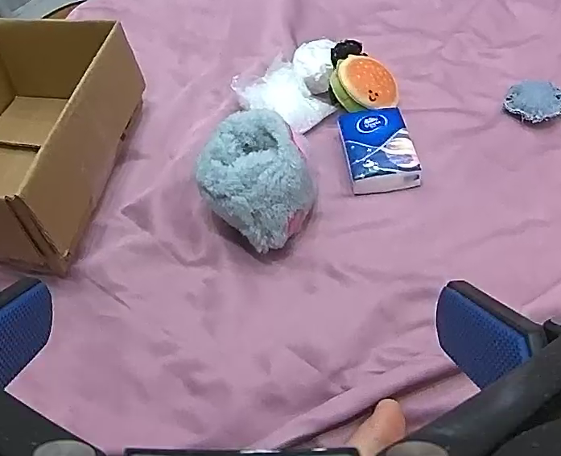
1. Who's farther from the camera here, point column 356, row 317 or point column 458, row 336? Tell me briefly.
Point column 356, row 317, by depth.
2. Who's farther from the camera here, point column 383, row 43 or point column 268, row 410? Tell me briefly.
Point column 383, row 43, by depth.
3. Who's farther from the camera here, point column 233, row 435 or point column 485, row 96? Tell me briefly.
Point column 485, row 96, by depth.
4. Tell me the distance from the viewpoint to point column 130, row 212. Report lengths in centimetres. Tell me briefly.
Around 46.6 centimetres.
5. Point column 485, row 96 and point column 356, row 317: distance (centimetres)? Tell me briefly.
Looks like 24.5 centimetres.
